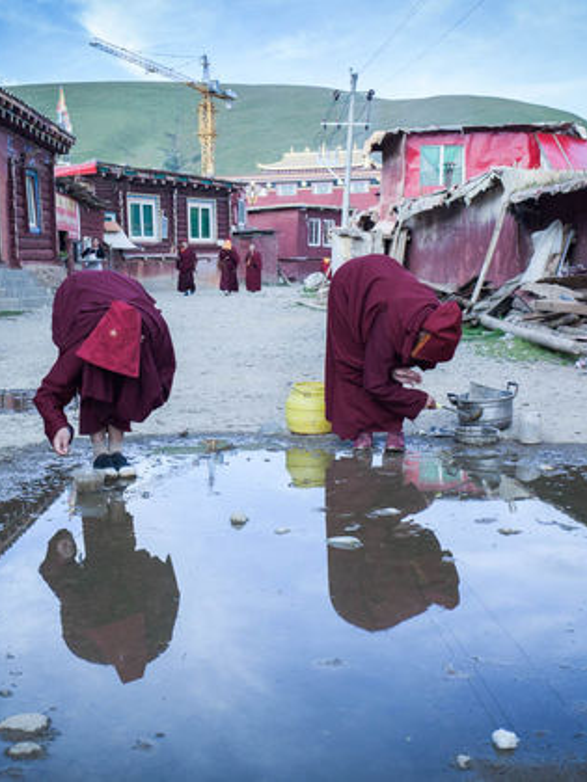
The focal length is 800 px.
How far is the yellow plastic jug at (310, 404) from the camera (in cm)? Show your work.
Edge pixels: (307, 380), (307, 435)
Physical size ~ 33.8 cm
Size in the image = 435 - 380 = 55 px
Distance = focal length * physical size / size in the image = 800 * 33.8 / 55 = 491.6 cm
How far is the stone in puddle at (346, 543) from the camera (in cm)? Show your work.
Edge pixels: (327, 542), (361, 542)
Physical size ~ 13.3 cm
Size in the image = 361 - 327 = 34 px
Distance = focal length * physical size / size in the image = 800 * 13.3 / 34 = 312.9 cm
